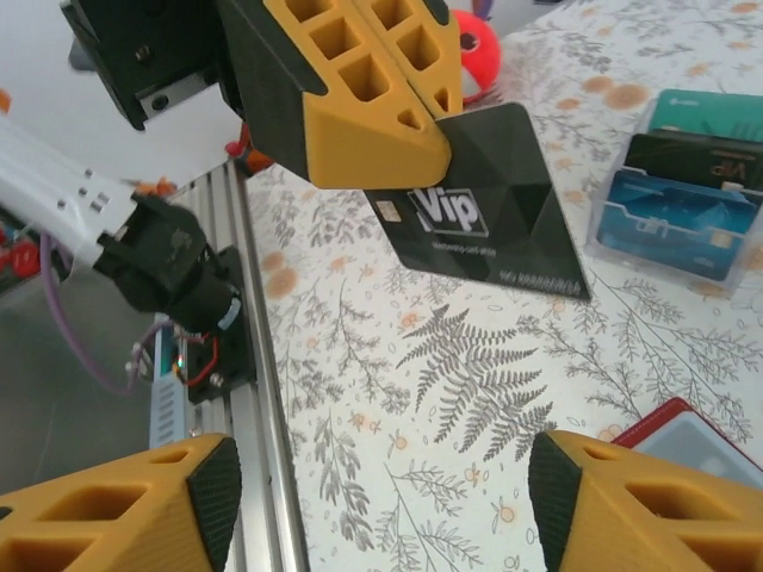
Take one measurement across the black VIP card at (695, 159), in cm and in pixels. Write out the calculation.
Physical span: about 3.3 cm
Edges: (692, 182), (699, 135)
Span in pixels = sqrt((699 - 692)^2 + (182 - 135)^2) = 48 px
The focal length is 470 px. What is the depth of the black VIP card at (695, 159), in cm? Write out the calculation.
Depth = focal length * physical span / span in pixels = 470 * 3.3 / 48 = 32.3 cm
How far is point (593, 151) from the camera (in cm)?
44.9
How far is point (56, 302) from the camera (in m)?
0.384
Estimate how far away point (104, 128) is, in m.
0.630
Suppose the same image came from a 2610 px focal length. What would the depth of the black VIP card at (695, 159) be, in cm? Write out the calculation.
Depth = focal length * physical span / span in pixels = 2610 * 3.3 / 48 = 179.4 cm
